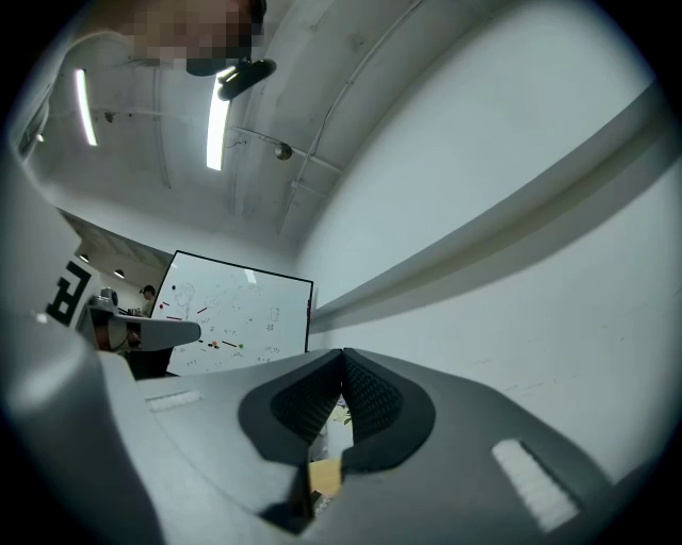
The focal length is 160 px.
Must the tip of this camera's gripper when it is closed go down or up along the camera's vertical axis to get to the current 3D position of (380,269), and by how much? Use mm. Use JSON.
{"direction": "up", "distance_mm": 48}

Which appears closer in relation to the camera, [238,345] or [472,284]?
[472,284]

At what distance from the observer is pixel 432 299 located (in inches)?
23.47

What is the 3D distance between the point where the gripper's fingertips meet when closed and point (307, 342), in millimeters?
1120

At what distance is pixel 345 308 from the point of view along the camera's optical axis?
116.6 cm

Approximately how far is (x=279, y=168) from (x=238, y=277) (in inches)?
65.15

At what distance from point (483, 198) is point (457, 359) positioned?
0.516m

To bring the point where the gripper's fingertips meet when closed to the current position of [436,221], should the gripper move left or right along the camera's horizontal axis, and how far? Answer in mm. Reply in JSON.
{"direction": "right", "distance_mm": 324}

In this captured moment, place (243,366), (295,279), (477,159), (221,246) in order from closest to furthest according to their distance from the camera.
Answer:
1. (477,159)
2. (243,366)
3. (295,279)
4. (221,246)

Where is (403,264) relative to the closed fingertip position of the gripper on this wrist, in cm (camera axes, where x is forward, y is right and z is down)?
(50.5, 24.2, -7.0)

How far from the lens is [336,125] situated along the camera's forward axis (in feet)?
4.196

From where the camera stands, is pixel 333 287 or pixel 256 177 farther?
pixel 256 177

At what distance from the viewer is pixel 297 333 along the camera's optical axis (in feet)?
3.572

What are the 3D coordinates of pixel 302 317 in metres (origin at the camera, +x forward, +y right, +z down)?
(1.155, -0.314, 0.369)

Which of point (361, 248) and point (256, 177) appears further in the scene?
point (256, 177)

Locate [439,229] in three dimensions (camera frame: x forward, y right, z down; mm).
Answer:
(478, 316, -131)

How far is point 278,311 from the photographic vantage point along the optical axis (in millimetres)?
1102

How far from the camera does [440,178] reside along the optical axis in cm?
51.2

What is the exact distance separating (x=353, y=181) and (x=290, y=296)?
1125 millimetres

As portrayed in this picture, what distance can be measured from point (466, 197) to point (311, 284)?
1.174 metres

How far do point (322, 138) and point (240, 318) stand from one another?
1826mm

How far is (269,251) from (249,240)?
1.290 feet

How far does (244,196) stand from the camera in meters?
2.130

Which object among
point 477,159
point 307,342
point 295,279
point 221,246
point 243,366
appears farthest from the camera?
point 221,246

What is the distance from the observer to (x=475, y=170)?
38.3 cm

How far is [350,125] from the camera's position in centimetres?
128.0

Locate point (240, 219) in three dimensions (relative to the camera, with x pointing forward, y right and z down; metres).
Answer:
(2.511, -1.850, -0.876)
